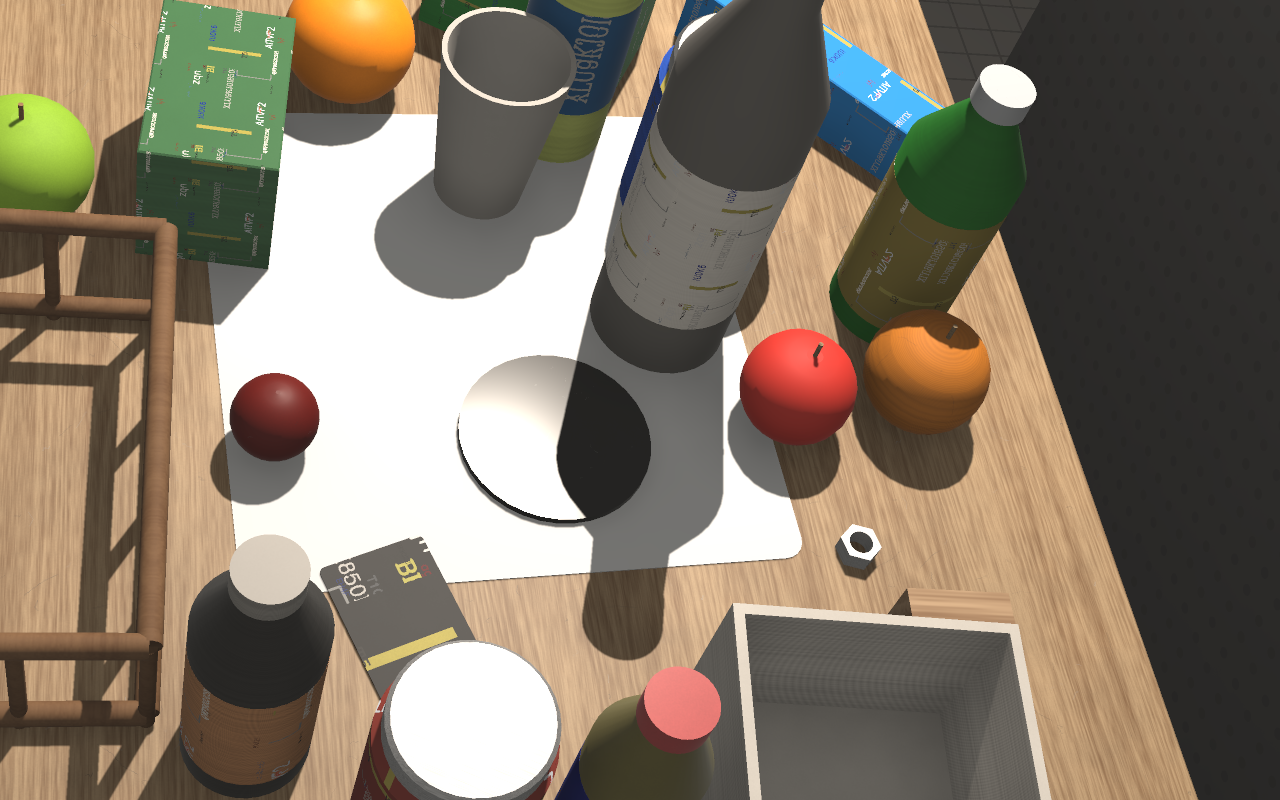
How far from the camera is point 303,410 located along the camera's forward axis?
0.844 meters

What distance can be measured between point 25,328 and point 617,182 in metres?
0.341

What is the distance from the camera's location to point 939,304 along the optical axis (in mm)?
979

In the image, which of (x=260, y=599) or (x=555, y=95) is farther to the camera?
(x=555, y=95)

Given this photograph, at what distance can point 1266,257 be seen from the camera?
119.1cm

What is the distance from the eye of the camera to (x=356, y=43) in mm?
963

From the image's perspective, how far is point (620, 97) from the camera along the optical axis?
3.513ft

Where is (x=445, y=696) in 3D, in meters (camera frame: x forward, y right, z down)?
(0.684, -0.075, 0.115)

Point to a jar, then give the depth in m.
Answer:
[462, 729], 0.678 m

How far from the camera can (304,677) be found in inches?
27.25

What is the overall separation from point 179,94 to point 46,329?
5.29 inches

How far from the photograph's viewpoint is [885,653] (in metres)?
0.817

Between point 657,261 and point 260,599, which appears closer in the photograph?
point 260,599

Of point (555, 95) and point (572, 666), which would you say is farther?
point (555, 95)

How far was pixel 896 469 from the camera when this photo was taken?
959mm

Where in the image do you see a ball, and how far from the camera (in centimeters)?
(274, 417), 83.7 centimeters

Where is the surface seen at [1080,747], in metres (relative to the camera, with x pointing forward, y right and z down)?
(0.887, 0.221, 0.174)

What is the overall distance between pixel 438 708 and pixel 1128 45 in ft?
2.946

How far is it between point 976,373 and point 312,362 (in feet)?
1.139
